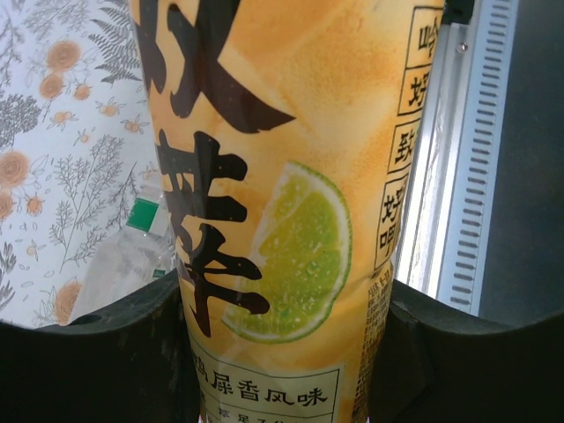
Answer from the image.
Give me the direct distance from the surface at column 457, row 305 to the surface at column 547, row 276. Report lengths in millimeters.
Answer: About 92 millimeters.
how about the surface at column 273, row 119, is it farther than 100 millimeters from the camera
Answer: No.
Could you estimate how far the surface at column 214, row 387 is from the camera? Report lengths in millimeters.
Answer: About 86 millimeters.
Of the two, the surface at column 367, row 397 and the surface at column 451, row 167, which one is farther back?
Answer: The surface at column 451, row 167.
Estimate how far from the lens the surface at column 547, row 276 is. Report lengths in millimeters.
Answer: About 330 millimeters.
